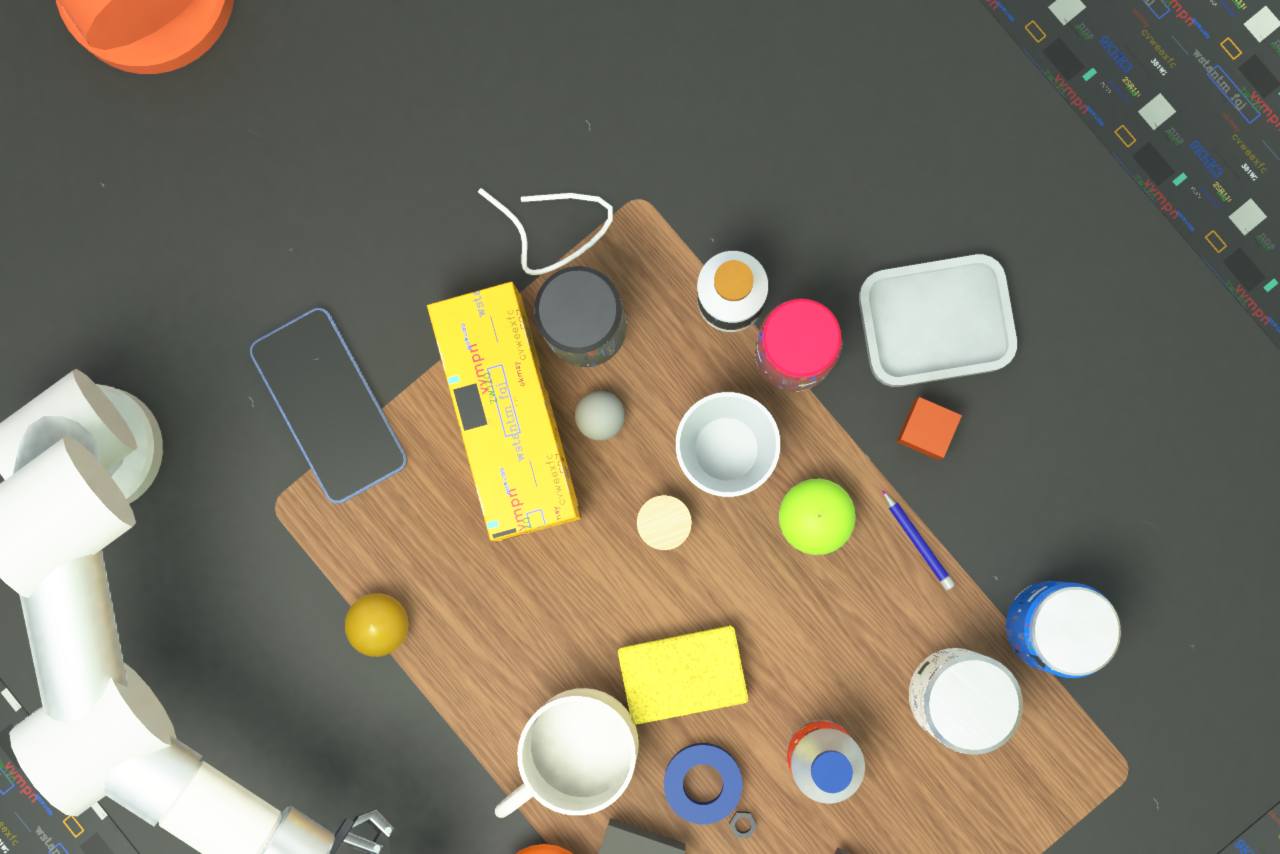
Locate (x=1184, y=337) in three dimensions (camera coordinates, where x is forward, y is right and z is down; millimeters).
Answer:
(1621, 437, -72)

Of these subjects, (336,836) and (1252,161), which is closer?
(336,836)

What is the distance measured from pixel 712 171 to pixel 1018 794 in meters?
0.556

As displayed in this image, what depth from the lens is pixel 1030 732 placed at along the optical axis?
160.4cm

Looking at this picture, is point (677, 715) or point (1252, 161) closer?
point (677, 715)

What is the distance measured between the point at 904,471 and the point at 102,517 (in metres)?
0.635

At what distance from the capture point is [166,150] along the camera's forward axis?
165.1 centimetres

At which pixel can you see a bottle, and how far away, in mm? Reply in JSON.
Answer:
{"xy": [732, 291], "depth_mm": 1517}

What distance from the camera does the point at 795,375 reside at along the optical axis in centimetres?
151.0

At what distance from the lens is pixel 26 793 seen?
227.3cm

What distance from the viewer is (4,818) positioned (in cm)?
227.2

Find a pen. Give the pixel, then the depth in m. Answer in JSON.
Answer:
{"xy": [919, 542], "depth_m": 1.607}

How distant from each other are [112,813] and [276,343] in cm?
39.9

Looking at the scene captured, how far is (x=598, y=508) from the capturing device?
63.92 inches

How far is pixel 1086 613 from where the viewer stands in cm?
149.6

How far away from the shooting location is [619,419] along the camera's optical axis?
1.596 m

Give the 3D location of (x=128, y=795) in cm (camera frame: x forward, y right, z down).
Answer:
(139.0, -35.2, 25.4)

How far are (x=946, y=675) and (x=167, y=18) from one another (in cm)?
78.4

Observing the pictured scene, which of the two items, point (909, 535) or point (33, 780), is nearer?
point (33, 780)
